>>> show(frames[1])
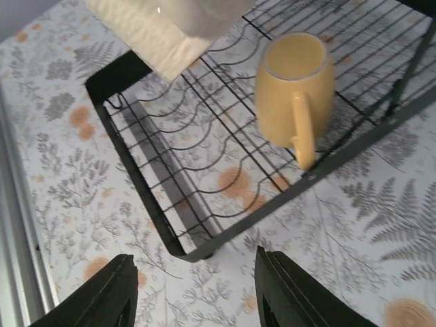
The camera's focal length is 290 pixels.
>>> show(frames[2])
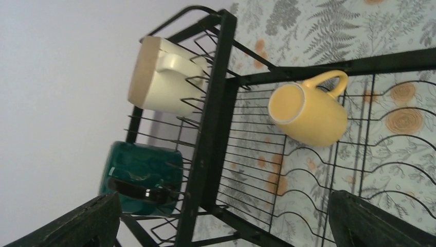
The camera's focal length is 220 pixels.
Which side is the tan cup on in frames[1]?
Right.
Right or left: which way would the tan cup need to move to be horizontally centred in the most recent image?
Left.
